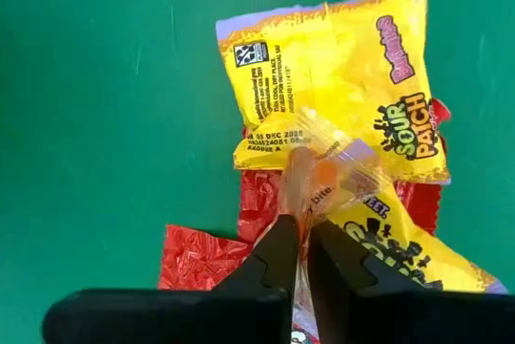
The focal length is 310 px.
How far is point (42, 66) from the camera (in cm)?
13.7
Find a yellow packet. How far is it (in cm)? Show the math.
Position in the image: (327, 57)
Edges: (240, 111), (428, 86)
Size in pixels = √((428 − 240)² + (111 − 86)²) = 190 px
Actual size ≈ 6.3 cm
Distance from the camera = focal length × actual size / size in pixels = 310 × 6.3 / 190 = 10.3 cm
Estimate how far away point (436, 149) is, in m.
0.102
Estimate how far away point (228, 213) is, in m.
0.144
